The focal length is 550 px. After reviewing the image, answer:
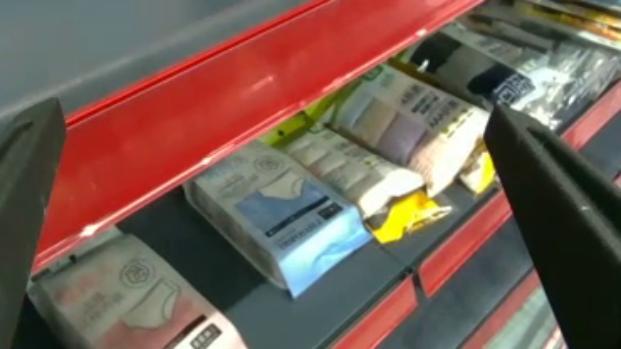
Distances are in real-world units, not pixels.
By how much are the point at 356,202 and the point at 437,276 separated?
131 mm

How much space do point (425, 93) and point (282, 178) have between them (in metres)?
0.225

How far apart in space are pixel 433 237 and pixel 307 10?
493 millimetres

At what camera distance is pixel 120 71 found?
17.8 centimetres

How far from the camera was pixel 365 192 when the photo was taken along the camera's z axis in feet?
2.139

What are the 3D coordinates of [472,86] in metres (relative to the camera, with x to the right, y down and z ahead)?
(0.204, -0.113, 0.732)

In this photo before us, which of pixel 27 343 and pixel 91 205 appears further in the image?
pixel 27 343

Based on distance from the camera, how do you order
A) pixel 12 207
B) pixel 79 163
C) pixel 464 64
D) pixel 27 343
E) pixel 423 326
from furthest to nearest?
pixel 423 326 > pixel 464 64 > pixel 27 343 > pixel 79 163 > pixel 12 207

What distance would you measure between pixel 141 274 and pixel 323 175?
24.3 cm

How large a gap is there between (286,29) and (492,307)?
0.937 meters

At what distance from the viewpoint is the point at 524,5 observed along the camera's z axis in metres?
0.999

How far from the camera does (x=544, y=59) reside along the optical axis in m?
0.837

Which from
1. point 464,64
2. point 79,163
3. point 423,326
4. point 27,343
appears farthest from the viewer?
point 423,326

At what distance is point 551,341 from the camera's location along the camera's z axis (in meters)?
1.089

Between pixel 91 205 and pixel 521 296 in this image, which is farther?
pixel 521 296

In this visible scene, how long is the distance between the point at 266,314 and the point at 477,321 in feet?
1.873

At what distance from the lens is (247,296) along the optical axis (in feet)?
1.951

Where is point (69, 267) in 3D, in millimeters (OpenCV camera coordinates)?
(-249, 97, 548)

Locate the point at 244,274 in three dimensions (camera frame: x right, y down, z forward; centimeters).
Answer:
(-7.4, 11.1, 61.3)

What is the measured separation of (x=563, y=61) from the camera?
84.3 cm

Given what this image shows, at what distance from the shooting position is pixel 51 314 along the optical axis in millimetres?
528

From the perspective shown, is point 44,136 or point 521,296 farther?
point 521,296

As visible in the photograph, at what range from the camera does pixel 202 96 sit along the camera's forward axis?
201 mm
